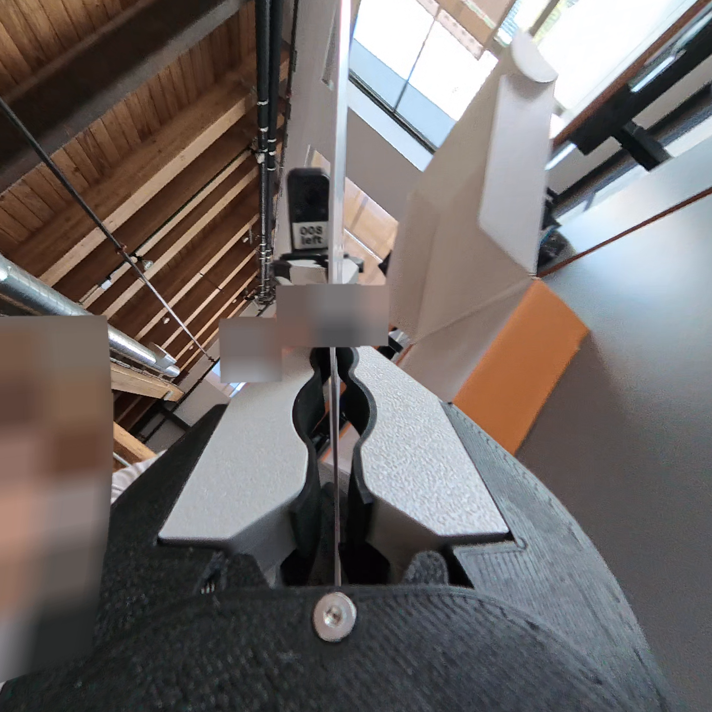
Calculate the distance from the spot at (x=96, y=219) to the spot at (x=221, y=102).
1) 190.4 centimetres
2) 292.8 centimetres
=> 1)
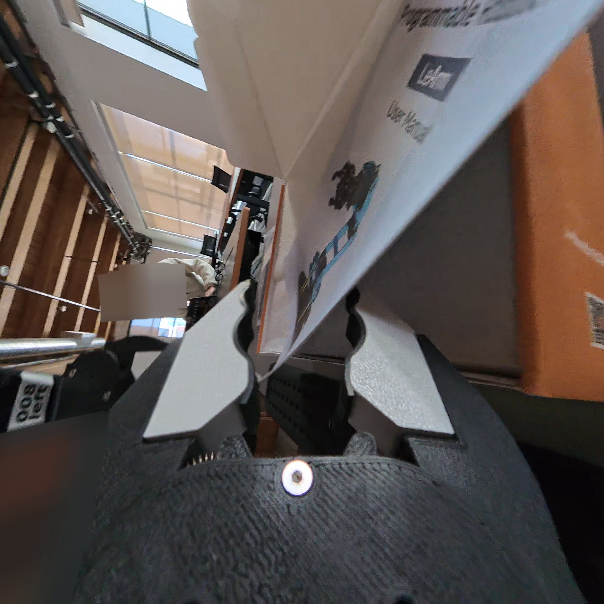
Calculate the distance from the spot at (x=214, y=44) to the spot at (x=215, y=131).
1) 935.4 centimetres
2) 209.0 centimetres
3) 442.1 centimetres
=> 3)
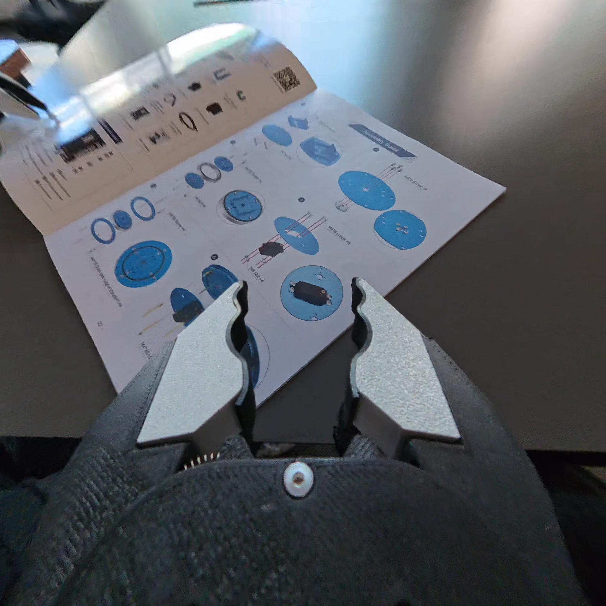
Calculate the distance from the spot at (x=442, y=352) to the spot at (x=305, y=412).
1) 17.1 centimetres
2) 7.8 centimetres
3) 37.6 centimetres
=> 2)
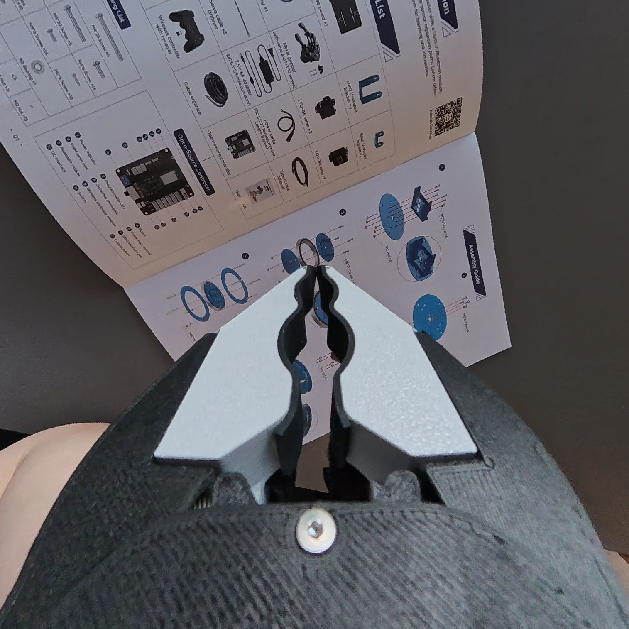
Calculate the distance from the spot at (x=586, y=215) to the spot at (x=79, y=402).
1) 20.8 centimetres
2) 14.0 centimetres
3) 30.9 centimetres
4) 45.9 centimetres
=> 4)
